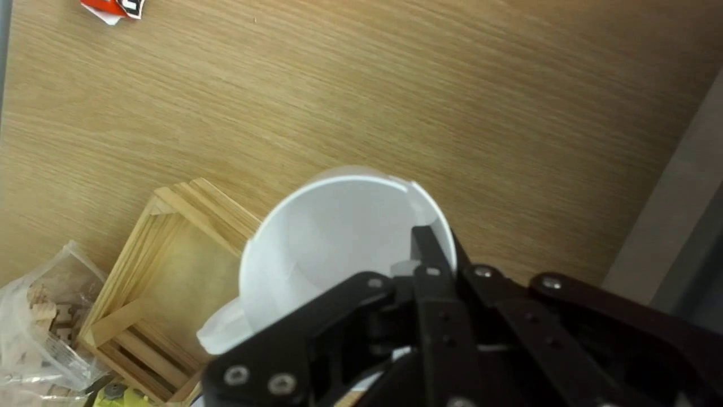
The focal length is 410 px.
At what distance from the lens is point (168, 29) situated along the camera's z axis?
1.064 feet

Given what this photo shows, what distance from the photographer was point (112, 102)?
349mm

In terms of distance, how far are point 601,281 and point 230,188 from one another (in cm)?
29.1

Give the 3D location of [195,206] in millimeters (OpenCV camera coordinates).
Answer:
(-125, 0, 313)

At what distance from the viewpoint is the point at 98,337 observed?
1.153 feet

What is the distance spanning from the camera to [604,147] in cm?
27.7

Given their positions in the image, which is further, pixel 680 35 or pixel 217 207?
pixel 217 207

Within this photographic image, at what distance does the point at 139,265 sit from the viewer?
0.353 metres

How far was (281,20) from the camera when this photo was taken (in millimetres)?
304

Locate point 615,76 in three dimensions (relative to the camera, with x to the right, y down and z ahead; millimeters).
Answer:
(164, -84, 267)

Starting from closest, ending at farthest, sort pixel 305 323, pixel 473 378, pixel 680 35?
pixel 473 378 < pixel 305 323 < pixel 680 35

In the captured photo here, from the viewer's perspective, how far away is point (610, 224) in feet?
0.937

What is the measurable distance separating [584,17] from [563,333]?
0.247 metres

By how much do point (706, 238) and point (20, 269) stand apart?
544mm

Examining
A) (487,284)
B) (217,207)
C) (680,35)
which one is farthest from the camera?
(217,207)

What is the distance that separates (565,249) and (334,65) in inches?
8.36

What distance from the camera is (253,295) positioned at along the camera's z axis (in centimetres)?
17.2

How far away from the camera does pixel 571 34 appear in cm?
26.8

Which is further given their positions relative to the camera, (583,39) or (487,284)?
(583,39)

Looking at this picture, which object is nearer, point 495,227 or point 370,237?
point 370,237

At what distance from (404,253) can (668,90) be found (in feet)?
0.689

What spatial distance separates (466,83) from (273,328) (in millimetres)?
238

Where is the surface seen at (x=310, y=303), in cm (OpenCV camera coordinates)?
(-1.4, 2.6, 11.0)
